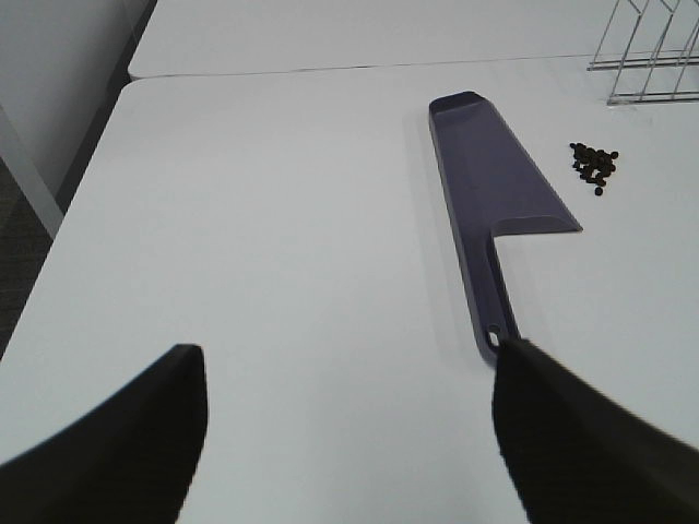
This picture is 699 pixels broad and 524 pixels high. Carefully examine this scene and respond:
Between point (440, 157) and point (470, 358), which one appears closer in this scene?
point (470, 358)

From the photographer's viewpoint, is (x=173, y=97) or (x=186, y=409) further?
(x=173, y=97)

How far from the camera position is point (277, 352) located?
409 millimetres

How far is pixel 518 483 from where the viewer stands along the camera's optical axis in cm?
10.8

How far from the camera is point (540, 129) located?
573mm

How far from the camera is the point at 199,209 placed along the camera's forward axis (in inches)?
20.28

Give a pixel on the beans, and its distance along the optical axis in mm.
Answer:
(595,163), 531 mm

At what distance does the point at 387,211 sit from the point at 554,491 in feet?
1.364

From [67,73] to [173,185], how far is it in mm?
281

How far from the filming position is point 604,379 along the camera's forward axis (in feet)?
1.258

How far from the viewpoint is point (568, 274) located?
0.448 m

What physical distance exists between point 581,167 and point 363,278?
251 millimetres

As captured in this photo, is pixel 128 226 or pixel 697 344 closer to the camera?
pixel 697 344

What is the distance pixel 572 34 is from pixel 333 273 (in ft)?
1.574

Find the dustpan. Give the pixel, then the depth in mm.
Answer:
(492,197), 506 mm

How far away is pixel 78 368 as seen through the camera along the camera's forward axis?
0.408 metres

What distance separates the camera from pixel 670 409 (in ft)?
1.199

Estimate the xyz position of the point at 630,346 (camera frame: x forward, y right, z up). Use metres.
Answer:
(0.400, 0.208, -0.080)

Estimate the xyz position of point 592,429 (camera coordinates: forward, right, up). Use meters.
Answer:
(0.082, 0.037, -0.029)
